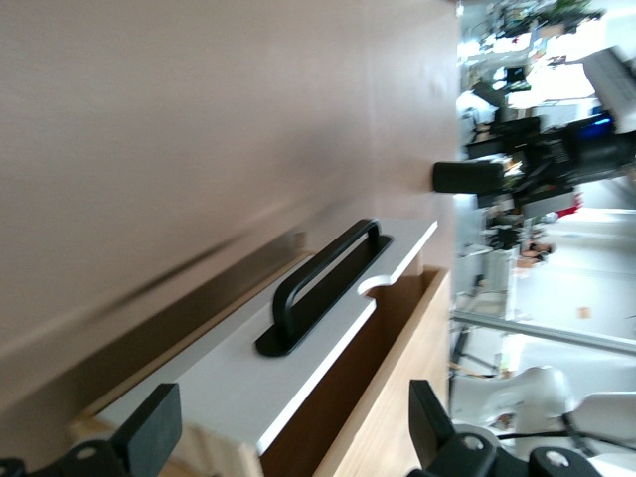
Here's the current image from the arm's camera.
> Point to a handle, then give the depth in cm.
<324, 282>, 32.5 centimetres
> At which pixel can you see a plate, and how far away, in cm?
no plate visible
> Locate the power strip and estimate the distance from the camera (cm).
no power strip in view
